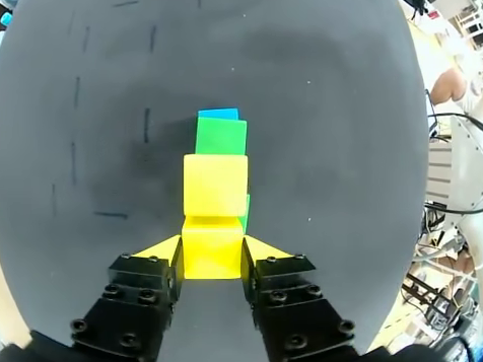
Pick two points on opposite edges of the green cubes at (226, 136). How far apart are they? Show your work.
Actual span ~ 3.0 cm
Edges: (197, 135), (246, 138)
Apparent span = sqrt((246 - 197)**2 + (138 - 135)**2) = 49 px
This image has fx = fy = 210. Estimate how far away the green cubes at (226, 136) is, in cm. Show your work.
Depth = focal length * actual span / apparent span = 210 * 3.0 / 49 = 12.9 cm
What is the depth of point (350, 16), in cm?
18.6
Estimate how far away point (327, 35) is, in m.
0.187
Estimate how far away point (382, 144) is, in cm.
19.0
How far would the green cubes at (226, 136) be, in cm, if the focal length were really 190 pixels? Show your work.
Depth = focal length * actual span / apparent span = 190 * 3.0 / 49 = 11.6 cm
